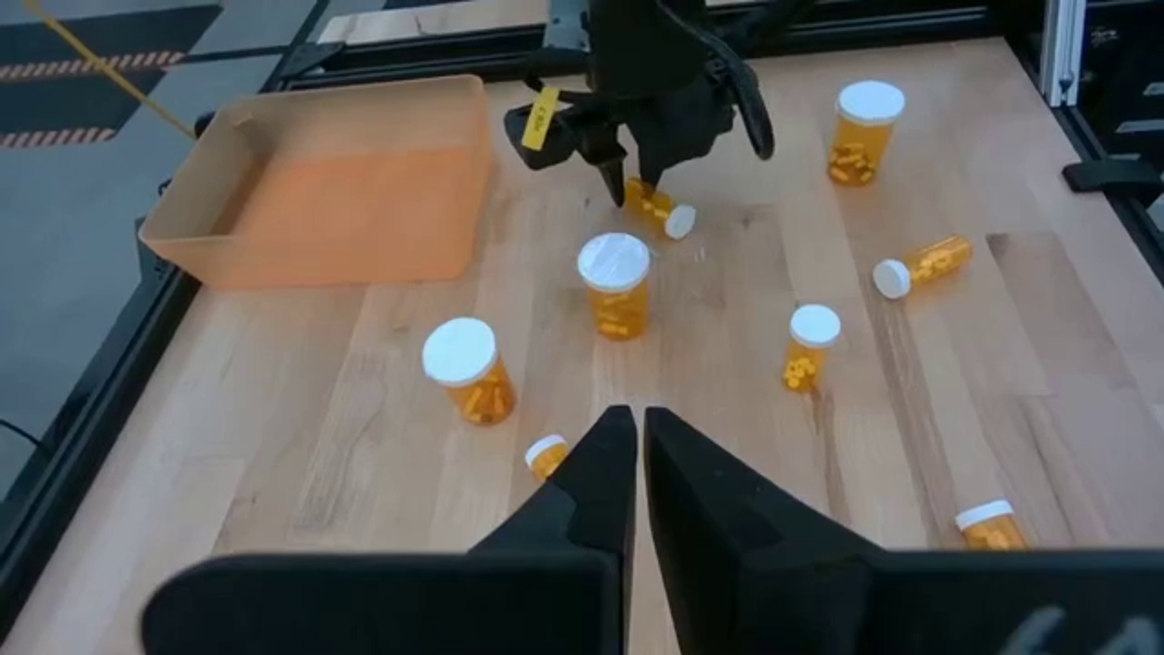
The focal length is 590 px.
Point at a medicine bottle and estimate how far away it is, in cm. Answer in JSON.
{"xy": [459, 355], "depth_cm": 34.4}
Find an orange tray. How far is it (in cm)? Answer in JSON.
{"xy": [330, 188], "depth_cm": 55.2}
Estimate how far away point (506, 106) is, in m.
0.59
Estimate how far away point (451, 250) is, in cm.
44.4
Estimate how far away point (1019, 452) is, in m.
0.33
